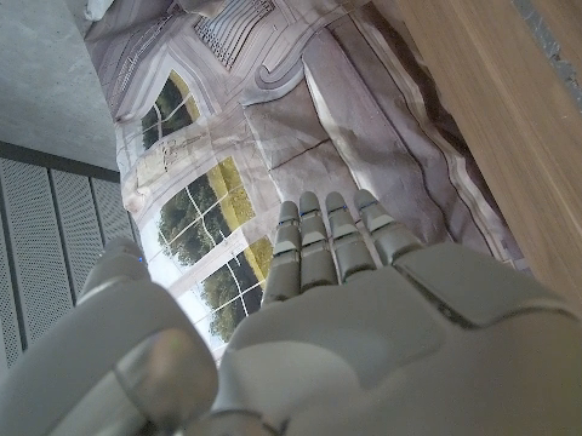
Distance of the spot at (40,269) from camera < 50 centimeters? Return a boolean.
False
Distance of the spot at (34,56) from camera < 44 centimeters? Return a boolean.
False
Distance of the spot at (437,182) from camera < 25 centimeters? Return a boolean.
False
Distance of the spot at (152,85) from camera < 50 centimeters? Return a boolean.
False
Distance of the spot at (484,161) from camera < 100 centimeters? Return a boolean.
True
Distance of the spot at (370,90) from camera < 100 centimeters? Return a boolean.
True
